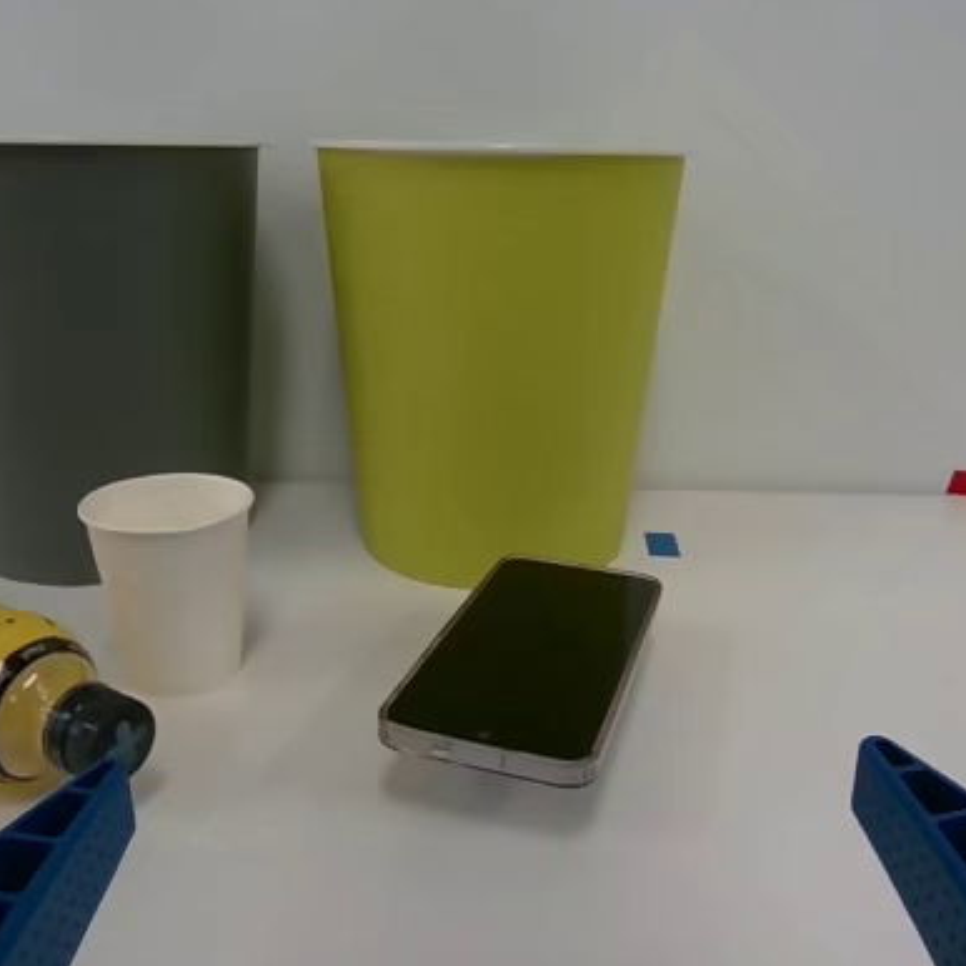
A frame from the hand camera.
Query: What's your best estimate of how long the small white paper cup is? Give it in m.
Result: 0.100
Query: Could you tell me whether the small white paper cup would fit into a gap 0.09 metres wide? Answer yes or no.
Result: yes
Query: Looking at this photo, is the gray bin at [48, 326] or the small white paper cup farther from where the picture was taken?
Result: gray bin
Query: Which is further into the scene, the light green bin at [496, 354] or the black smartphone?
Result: light green bin
